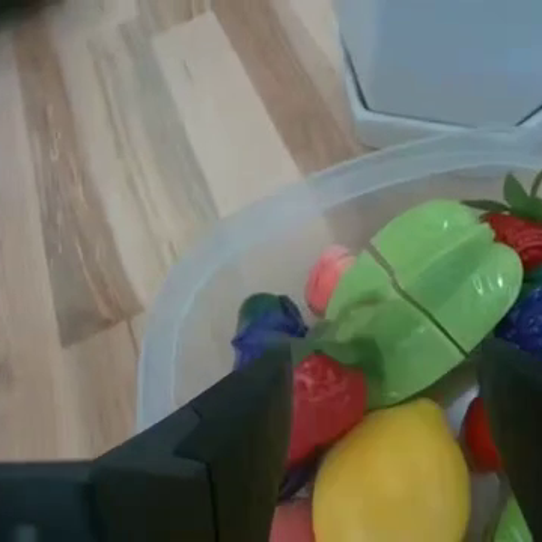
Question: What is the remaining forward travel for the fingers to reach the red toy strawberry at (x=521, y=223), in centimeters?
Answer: ~6 cm

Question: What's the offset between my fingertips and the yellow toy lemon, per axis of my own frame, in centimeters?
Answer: 0 cm to the right, 4 cm down, 0 cm back

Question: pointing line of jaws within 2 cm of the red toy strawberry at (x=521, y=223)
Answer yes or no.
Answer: no

